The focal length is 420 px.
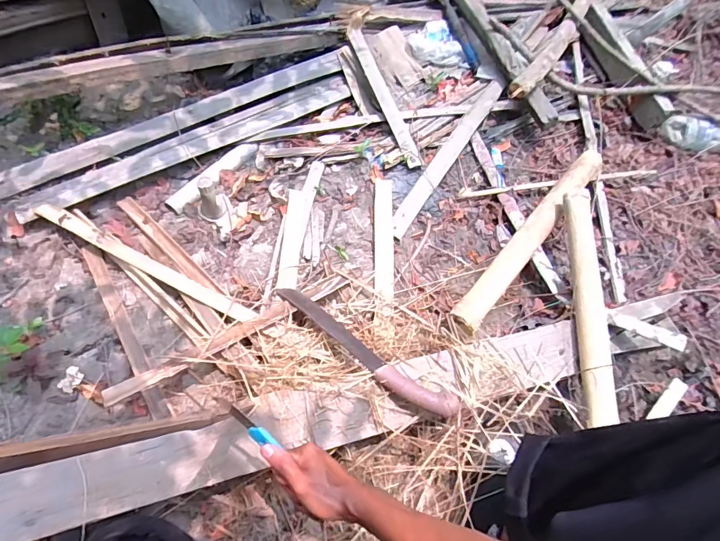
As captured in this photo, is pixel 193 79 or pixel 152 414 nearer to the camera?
pixel 152 414

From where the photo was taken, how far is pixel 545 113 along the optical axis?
1112 millimetres

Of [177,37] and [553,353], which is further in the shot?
[177,37]

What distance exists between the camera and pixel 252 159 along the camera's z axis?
3.562 feet

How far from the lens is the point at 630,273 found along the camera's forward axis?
93.9cm

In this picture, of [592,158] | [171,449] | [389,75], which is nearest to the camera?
[171,449]

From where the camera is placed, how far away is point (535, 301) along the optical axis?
867 mm

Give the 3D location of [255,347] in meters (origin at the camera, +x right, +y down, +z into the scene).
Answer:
(-0.193, 0.142, 0.778)

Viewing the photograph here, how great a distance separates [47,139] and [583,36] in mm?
1576

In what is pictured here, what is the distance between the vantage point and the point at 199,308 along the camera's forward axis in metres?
0.827

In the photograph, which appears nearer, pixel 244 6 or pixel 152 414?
pixel 152 414

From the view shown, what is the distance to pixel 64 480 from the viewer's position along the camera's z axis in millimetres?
574

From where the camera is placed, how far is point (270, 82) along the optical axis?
3.762 feet

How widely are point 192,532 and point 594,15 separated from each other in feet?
5.879

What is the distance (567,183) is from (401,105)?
488 millimetres

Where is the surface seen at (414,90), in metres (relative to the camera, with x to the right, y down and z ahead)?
(0.158, -0.518, 1.216)

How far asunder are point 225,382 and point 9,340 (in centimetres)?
38.8

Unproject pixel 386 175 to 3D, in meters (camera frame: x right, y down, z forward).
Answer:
(0.066, -0.236, 1.048)

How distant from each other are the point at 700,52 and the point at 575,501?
183.0 centimetres

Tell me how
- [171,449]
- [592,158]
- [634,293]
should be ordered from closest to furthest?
1. [171,449]
2. [634,293]
3. [592,158]

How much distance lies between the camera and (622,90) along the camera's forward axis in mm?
1193

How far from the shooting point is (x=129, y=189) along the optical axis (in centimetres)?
103.2

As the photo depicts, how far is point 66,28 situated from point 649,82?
1637mm
